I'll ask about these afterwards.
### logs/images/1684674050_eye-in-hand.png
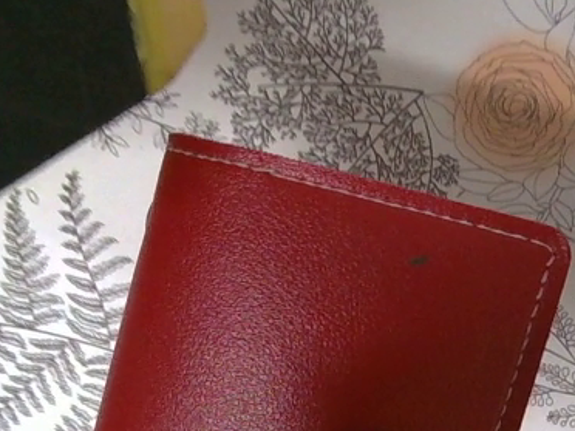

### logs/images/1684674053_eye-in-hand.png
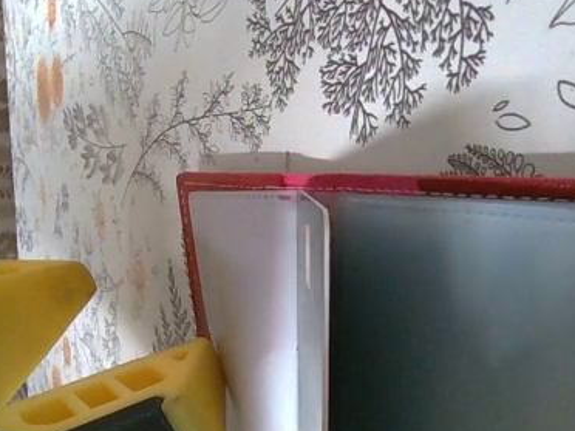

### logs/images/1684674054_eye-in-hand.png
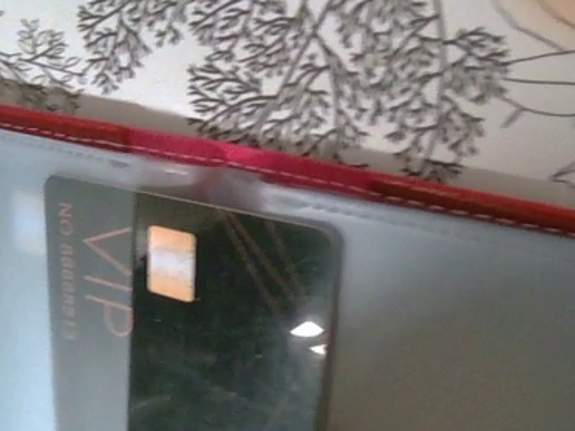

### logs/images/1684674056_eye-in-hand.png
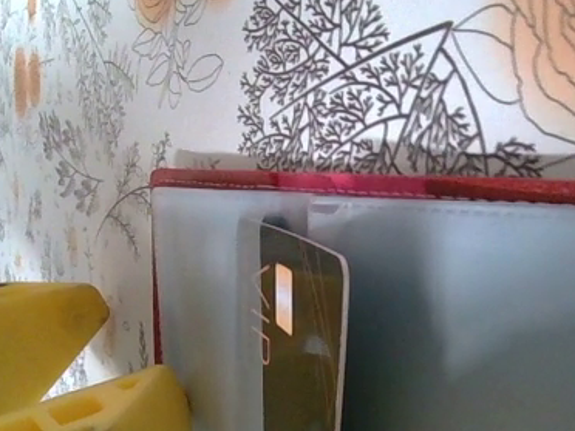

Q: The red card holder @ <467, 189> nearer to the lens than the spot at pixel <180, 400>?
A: yes
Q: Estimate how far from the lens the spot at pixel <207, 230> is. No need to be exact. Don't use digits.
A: fourteen centimetres
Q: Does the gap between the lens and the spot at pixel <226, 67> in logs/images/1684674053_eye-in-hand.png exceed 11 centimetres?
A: yes
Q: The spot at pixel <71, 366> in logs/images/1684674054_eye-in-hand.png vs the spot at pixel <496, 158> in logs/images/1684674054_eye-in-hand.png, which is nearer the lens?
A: the spot at pixel <496, 158> in logs/images/1684674054_eye-in-hand.png
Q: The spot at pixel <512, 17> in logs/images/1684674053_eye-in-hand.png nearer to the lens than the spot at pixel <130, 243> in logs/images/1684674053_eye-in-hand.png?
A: yes
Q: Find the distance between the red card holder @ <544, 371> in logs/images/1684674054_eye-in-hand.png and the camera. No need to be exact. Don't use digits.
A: eight centimetres
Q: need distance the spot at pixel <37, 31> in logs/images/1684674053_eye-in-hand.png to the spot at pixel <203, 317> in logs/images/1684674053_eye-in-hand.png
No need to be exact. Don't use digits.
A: twenty-nine centimetres
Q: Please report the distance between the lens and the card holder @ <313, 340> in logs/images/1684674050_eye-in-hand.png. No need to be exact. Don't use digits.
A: eleven centimetres
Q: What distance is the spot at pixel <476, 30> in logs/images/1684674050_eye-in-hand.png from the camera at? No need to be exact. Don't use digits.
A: nineteen centimetres
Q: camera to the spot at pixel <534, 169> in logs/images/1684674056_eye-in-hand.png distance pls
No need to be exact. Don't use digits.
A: eight centimetres
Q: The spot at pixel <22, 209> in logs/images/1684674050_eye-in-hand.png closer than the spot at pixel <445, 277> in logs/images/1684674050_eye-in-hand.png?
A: no
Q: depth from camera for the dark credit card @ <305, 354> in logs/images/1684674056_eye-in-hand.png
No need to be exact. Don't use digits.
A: ten centimetres
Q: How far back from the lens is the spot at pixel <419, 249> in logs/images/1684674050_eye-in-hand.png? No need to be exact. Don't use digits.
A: ten centimetres
